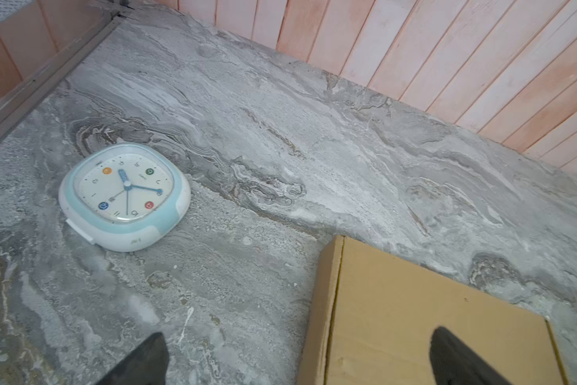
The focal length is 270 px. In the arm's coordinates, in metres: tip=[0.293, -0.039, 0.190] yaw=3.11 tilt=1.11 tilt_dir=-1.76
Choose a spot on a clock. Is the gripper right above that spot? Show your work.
Clock: at (125, 190)
Going straight down, the gripper lands at: (233, 377)
Gap right in the picture ≈ -0.122 m
Gap up in the picture ≈ 0.135 m
Picture right, in the arm's axes = (cos(yaw), sin(yaw)) = (cos(3.11), sin(3.11)) = (-1.000, 0.032)
Picture up, in the arm's axes = (-sin(yaw), cos(yaw)) = (-0.032, -1.000)
Move = gap right × picture right + gap up × picture up = -0.122 × (-1.000, 0.032) + 0.135 × (-0.032, -1.000) = (0.118, -0.139) m
New position = tip + move = (0.293, -0.039) + (0.118, -0.139) = (0.411, -0.178) m
Distance to move = √(0.118² + (-0.139)²) = 0.182 m
Lined up (within 0.02 m)? 0.182 ≥ 0.02, so no
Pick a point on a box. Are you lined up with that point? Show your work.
Box: at (381, 304)
Going straight down, the gripper lands at: (233, 377)
Gap right in the picture ≈ 0.129 m
Gap up in the picture ≈ 0.054 m
Picture right, in the arm's axes = (cos(yaw), sin(yaw)) = (cos(3.11), sin(3.11)) = (-1.000, 0.032)
Picture up, in the arm's axes = (-sin(yaw), cos(yaw)) = (-0.032, -1.000)
Move = gap right × picture right + gap up × picture up = 0.129 × (-1.000, 0.032) + 0.054 × (-0.032, -1.000) = (-0.131, -0.050) m
New position = tip + move = (0.293, -0.039) + (-0.131, -0.050) = (0.162, -0.089) m
Distance to move = √((-0.131)² + (-0.050)²) = 0.140 m
Lined up (within 0.02 m)? 0.140 ≥ 0.02, so no
